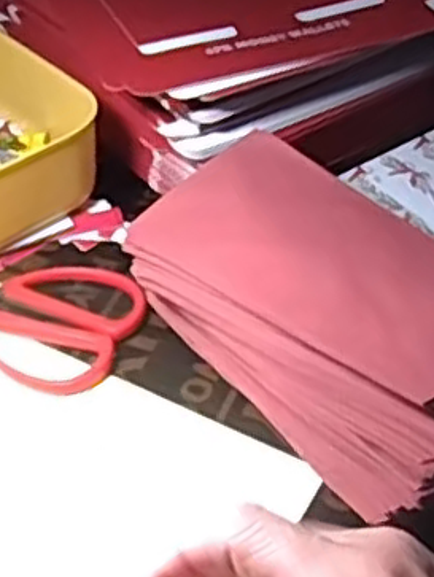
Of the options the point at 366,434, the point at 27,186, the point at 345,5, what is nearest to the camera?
the point at 366,434

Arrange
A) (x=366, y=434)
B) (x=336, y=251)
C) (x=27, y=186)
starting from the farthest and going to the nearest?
(x=27, y=186) → (x=336, y=251) → (x=366, y=434)

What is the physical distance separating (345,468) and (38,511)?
5.51 inches

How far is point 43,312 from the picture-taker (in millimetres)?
481

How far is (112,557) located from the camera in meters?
0.408

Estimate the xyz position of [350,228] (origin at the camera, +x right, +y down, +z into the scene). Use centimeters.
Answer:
(6.1, -2.7, 42.2)

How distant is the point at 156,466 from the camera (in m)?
0.427

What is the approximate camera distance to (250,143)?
47.3 cm

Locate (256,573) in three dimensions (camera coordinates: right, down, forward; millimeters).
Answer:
(12, 83, 273)

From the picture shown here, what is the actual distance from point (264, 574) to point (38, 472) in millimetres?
185

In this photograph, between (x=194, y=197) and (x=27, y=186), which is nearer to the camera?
(x=194, y=197)

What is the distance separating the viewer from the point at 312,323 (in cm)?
37.7

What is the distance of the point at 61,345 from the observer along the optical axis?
46.8 centimetres

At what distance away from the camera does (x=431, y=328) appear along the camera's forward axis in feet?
1.237

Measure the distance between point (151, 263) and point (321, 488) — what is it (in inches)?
5.03

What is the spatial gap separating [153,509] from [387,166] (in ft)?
0.806

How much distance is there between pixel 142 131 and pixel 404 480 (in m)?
0.272

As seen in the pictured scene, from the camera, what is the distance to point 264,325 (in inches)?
15.26

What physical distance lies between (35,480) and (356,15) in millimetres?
325

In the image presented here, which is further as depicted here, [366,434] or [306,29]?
[306,29]

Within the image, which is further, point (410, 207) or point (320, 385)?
point (410, 207)

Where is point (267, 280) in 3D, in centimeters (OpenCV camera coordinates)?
(2.2, -0.3, 39.3)

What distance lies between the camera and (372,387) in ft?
1.182
